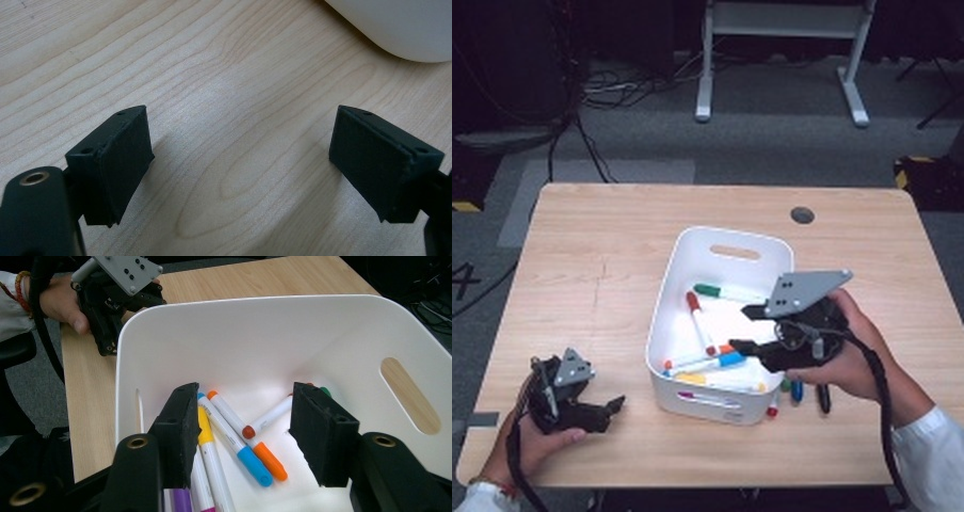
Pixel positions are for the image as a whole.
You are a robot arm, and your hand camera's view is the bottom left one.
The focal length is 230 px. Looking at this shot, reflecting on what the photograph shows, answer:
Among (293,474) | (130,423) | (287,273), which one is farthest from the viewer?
(287,273)

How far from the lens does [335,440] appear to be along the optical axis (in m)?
0.071

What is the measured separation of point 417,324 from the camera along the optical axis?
206 millimetres

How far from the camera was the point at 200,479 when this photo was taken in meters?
0.247

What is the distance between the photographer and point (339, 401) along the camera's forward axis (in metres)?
0.310

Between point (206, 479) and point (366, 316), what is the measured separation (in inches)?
9.45

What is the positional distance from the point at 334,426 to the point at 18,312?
38.3 cm

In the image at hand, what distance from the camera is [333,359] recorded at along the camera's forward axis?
0.949 ft

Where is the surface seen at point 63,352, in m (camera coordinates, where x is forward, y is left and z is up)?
(0.321, 0.226, 0.044)

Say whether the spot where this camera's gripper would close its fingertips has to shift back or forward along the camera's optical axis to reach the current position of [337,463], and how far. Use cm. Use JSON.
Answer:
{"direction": "back", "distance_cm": 3.9}

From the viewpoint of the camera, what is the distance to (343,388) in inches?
11.74

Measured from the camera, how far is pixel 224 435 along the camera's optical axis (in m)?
0.270

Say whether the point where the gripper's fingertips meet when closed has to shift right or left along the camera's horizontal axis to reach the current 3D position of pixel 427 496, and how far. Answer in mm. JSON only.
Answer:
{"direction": "right", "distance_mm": 34}

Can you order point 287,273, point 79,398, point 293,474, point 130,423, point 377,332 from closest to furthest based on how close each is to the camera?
point 130,423 → point 377,332 → point 293,474 → point 79,398 → point 287,273

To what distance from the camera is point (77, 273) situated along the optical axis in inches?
9.40

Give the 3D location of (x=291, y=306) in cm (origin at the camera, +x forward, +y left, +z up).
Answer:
(21.3, -6.1, 7.1)

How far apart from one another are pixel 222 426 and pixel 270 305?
143 millimetres

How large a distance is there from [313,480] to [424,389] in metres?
0.145

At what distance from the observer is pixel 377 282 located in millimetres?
1385

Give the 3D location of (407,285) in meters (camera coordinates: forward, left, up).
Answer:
(1.330, -1.053, 0.570)

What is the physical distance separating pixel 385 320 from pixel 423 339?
39 millimetres

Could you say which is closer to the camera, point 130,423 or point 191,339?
point 130,423

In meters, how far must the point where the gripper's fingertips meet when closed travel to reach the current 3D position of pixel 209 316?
0.111

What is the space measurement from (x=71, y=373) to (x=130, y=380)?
190 millimetres

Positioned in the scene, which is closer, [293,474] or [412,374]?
[412,374]

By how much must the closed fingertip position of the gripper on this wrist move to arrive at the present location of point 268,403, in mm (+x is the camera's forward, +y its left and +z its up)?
(197, -48, -20)

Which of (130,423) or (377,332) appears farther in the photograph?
(377,332)
